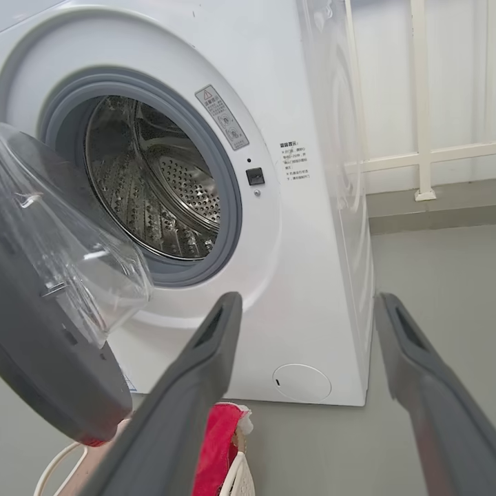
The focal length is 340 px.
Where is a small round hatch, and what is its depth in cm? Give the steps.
Position in the image: (301, 382)
Edge pixels: (274, 381), (331, 385)
Size in the image = √((331 - 274)² + (385 - 381)²) = 57 px
Real size ≈ 9.8 cm
Depth = focal length × real size / size in the image = 340 × 9.8 / 57 = 58.5 cm
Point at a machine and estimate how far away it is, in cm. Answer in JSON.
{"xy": [304, 207], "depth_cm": 41.3}
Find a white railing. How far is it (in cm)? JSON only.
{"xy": [477, 145], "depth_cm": 107.2}
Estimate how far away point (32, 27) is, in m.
0.387
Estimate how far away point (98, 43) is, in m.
0.389
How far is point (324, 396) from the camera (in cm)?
56.9
